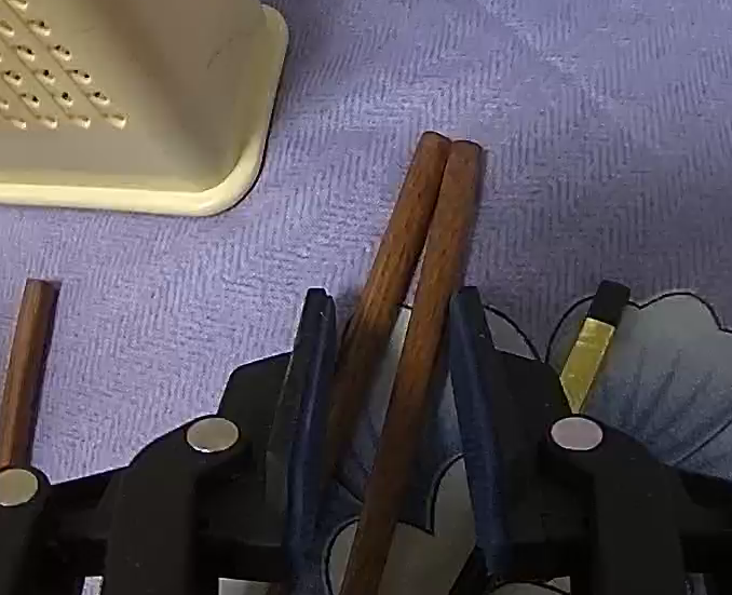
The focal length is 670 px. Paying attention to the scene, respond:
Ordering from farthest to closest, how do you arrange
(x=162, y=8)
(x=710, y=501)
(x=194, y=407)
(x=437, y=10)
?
1. (x=437, y=10)
2. (x=194, y=407)
3. (x=162, y=8)
4. (x=710, y=501)

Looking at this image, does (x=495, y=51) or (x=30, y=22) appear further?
(x=495, y=51)

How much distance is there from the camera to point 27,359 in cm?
14.2

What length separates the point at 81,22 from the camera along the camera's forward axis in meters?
0.092

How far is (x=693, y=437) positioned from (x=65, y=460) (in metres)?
0.129

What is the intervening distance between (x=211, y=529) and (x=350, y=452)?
0.181 feet

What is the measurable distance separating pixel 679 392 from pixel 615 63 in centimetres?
7.8

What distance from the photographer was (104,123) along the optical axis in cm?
12.1

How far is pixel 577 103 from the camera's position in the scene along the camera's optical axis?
140 mm

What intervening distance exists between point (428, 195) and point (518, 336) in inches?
1.39

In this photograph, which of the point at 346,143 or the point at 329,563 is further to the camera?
the point at 346,143

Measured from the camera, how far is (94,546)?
73 millimetres

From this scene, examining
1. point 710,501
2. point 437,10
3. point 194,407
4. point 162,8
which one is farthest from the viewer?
point 437,10

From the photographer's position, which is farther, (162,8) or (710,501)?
(162,8)

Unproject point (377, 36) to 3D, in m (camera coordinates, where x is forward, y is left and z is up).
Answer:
(0.157, -0.003, 0.065)

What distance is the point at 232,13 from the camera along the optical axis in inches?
5.29

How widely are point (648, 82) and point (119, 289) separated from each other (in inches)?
5.19

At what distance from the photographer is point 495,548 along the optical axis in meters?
0.073

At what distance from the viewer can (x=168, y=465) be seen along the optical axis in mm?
78

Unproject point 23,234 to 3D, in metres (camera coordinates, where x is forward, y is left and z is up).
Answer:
(0.159, 0.090, 0.012)

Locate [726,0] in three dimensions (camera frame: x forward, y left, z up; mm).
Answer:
(139, -93, 71)

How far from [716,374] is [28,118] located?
14.6 centimetres

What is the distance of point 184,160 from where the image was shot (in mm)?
135
